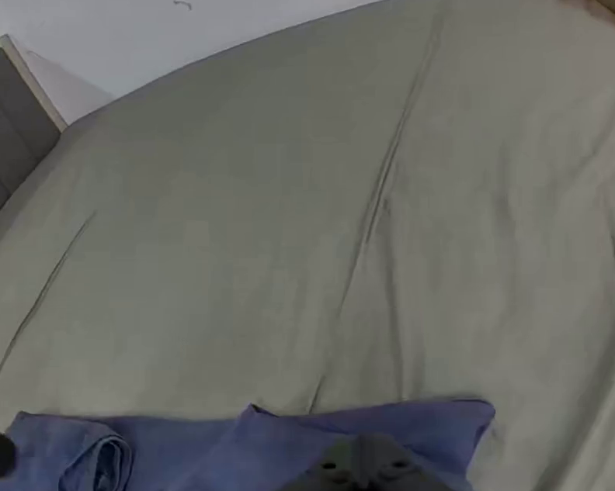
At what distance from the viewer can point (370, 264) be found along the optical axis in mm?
377

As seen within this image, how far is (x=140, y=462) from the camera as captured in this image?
31.9 centimetres

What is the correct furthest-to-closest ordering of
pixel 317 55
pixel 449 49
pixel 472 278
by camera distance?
pixel 317 55
pixel 449 49
pixel 472 278

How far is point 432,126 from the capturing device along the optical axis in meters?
0.49

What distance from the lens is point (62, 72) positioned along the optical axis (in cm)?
119.4

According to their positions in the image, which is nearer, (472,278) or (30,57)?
(472,278)

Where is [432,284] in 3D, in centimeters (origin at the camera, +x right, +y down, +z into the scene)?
(9.8, 3.1, 33.8)

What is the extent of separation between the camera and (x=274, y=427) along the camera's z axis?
290 mm

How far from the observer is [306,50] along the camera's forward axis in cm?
84.2

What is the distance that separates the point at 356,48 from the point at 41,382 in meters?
0.72

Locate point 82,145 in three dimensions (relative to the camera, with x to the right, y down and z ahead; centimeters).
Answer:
(-57.6, -25.4, 102.3)

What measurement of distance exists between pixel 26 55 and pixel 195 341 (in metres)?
1.30

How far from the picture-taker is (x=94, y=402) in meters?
0.39

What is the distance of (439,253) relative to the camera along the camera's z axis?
0.36 meters

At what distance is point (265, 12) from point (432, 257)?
0.93 meters

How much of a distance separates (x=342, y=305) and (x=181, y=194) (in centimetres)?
33.8

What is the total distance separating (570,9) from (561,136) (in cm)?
42.1

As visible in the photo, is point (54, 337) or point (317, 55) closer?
point (54, 337)

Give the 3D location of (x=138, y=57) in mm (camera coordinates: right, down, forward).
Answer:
(-493, -537, 1145)

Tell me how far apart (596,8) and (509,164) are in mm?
498

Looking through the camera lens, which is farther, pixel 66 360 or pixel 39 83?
pixel 39 83

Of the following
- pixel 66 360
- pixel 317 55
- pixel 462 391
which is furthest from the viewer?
pixel 317 55

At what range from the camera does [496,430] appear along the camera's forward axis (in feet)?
0.79
